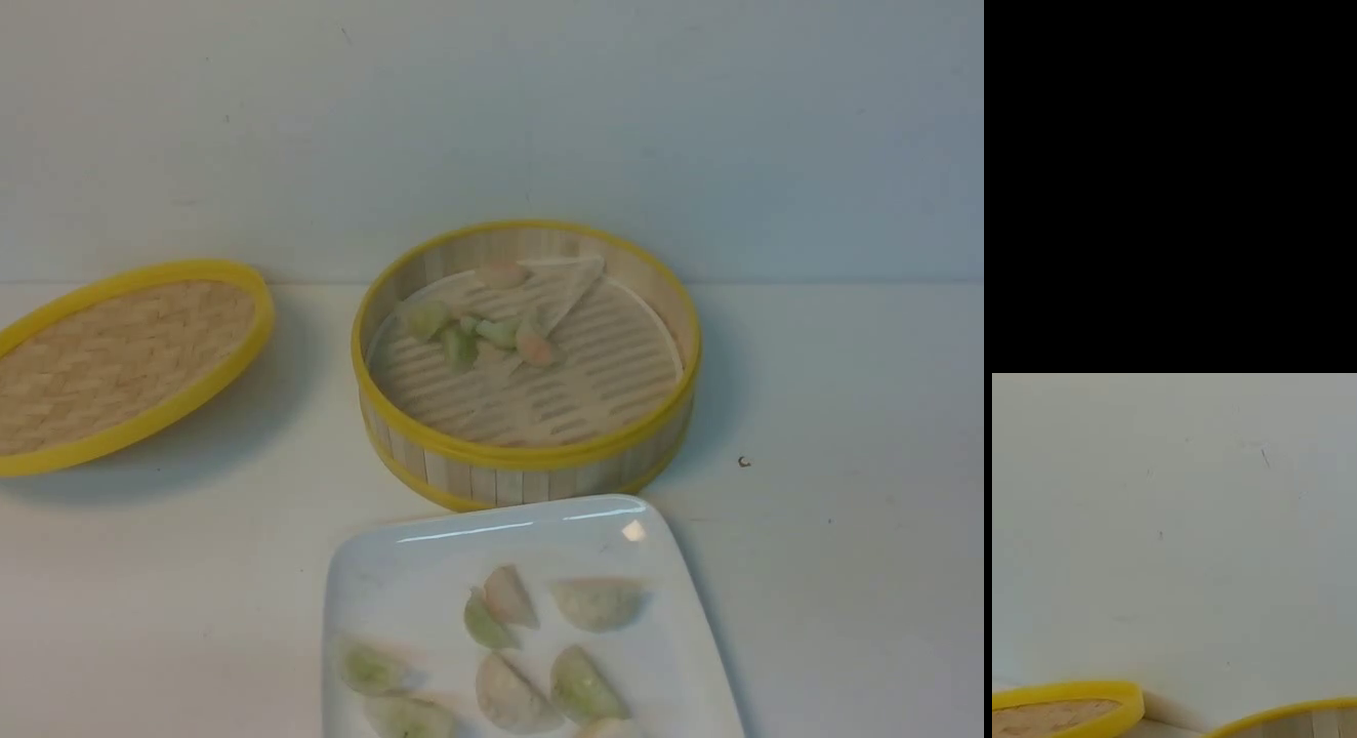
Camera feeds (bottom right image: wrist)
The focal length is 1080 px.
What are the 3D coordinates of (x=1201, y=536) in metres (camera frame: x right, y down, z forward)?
(0.020, -0.014, 0.779)

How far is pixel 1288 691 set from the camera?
78.3 cm

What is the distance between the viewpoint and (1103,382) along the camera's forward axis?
2.573 feet

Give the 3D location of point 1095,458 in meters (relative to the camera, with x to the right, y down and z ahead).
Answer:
(-0.059, -0.074, 0.816)

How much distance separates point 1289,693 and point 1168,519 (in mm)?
155

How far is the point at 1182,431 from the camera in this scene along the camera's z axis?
75.4 centimetres

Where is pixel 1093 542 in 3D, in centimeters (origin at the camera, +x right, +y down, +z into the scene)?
(-6.4, -1.0, 85.2)

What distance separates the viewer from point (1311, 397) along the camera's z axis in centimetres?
67.9

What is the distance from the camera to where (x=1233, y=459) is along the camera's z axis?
2.412 ft

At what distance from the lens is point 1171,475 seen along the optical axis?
2.544 feet

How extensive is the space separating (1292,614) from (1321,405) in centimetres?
15.7

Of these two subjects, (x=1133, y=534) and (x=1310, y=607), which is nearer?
(x=1310, y=607)

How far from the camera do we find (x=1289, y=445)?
70.2 cm

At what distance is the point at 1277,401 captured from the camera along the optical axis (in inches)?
27.37

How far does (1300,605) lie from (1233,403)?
14.7cm

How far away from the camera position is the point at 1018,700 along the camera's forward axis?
35.51 inches

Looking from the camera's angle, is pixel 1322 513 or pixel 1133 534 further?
pixel 1133 534

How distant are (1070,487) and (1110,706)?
173 mm

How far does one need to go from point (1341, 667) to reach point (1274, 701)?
0.07m

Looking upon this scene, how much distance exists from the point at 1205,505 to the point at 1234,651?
0.12m
